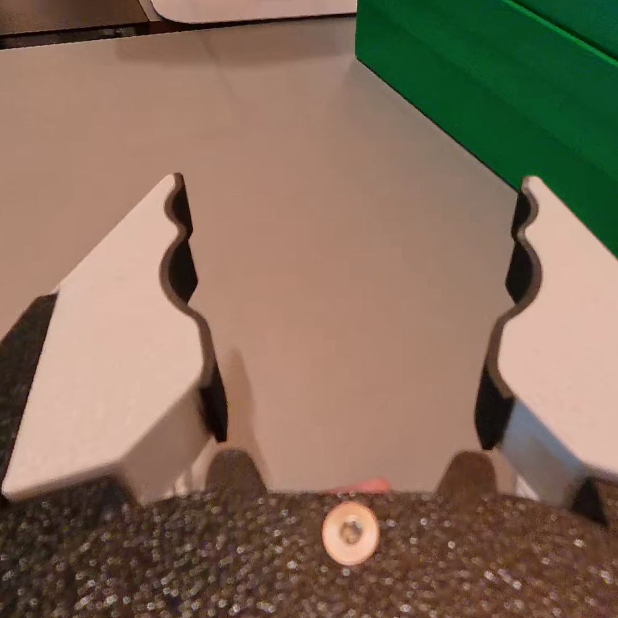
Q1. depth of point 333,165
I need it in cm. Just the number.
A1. 27.6

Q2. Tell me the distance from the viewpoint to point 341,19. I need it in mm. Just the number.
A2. 380

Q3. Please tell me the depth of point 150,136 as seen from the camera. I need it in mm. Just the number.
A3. 277

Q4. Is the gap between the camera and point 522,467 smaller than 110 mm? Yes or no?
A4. yes

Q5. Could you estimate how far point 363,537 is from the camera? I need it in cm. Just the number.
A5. 5.8

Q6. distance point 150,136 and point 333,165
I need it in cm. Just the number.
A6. 11.4

